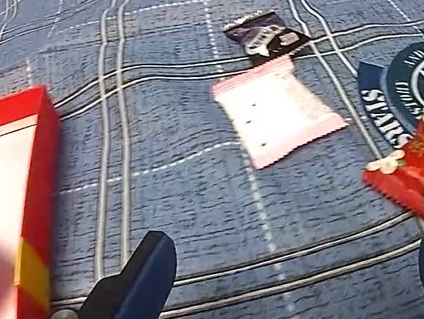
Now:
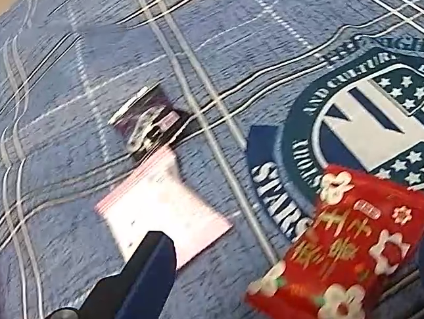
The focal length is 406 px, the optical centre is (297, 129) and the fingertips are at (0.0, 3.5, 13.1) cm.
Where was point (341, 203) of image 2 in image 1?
out of view
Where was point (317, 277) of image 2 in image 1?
out of view
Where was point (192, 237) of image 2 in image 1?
[310, 127]
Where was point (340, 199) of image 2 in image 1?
out of view
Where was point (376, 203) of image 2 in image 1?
out of view
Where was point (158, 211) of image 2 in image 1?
[282, 100]
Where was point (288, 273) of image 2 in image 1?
[406, 158]
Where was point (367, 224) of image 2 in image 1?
out of view
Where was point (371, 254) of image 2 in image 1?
out of view
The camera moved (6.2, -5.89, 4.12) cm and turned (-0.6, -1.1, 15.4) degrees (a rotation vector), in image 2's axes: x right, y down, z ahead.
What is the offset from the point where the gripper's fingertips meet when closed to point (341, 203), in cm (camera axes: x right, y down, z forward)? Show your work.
Same point in image 1: out of view, so can't triangulate
Depth by eye ≈ 17.2 cm
Right of the camera = (x - centre x) · depth / focal length = (341 - 297) · 17.2 / 406 = 1.9 cm
Down from the camera = (y - centre y) · depth / focal length = (203 - 129) · 17.2 / 406 = 3.1 cm
From the fingertips = (right, down, depth) - fingertips = (1.9, 3.1, 17.2) - (0.0, 3.5, 13.1) = (1.9, -0.4, 4.1) cm
Between the fingers? no
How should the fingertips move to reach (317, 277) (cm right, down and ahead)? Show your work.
Same point in image 1: out of view, so can't triangulate
Depth by eye ≈ 14.7 cm
Right of the camera ≈ 0.8 cm
Down from the camera ≈ 5.6 cm
From the fingertips = (right, down, depth) - fingertips = (0.8, 5.6, 14.7) - (0.0, 3.5, 13.1) = (0.8, 2.1, 1.6) cm
Between the fingers? no
